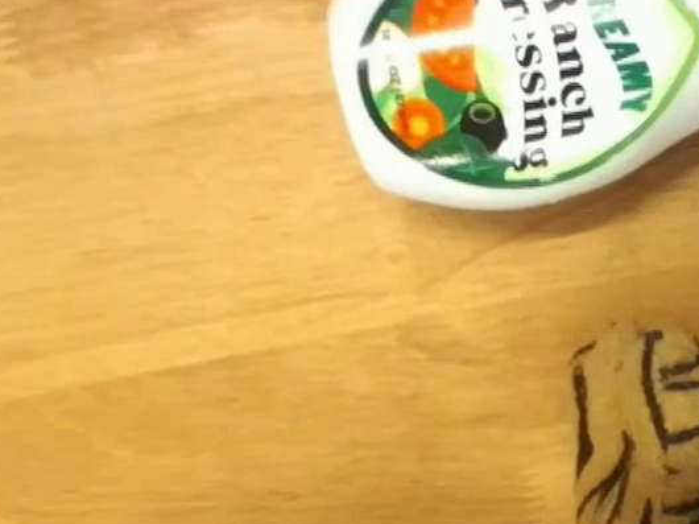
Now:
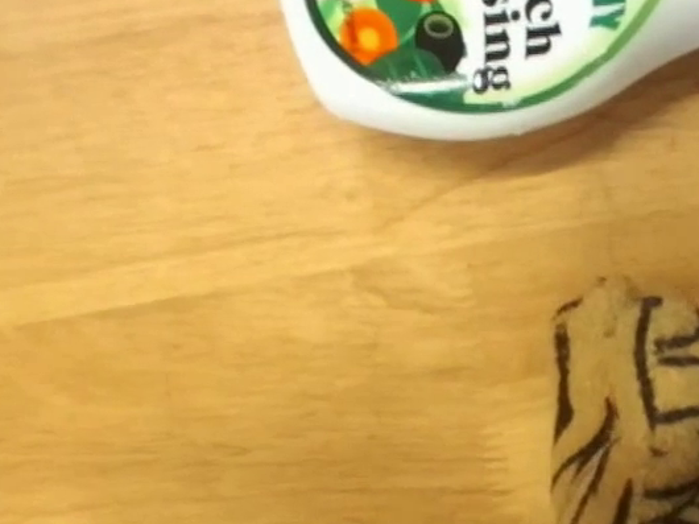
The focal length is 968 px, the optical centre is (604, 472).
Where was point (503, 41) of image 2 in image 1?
[540, 124]
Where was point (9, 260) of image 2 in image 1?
[78, 325]
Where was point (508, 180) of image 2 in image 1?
[540, 241]
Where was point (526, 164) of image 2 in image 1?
[557, 226]
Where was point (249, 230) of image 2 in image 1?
[301, 292]
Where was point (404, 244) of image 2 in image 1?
[444, 302]
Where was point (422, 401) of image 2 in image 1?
[462, 447]
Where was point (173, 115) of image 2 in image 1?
[230, 189]
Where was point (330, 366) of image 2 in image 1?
[376, 416]
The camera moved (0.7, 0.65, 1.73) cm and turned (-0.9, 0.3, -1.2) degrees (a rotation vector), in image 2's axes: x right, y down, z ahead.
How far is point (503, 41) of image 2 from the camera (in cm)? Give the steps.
Match in image 1: (540, 124)
Lens distortion: small
Without the rotation = (540, 124) rotated by (0.9, -0.3, 1.2) degrees = (542, 105)
Disparity in y = 105 − 41 = 64 px
Pixels from centre = 105 − 472 = -367 px
Depth = (focal length × move down − pixels from centre × move ahead) ÷ disparity = (968 × 0.65 − (-367) × 1.73) ÷ 64 = (629.2 − (-634.91)) ÷ 64 = 1264.11 ÷ 64 = 19.8 cm
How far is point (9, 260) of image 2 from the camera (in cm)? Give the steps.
Match in image 1: (78, 325)
Lens distortion: small
Without the rotation = (78, 325) rotated by (0.9, -0.3, 1.2) degrees = (73, 298)
Disparity in x = 73 − 9 = 64 px
Pixels from centre = 73 − 604 = -531 px
Depth = (focal length × move right − pixels from centre × move ahead) ÷ disparity = (968 × 0.7 − (-531) × 1.73) ÷ 64 = (677.6 − (-918.63)) ÷ 64 = 1596.23 ÷ 64 = 24.9 cm
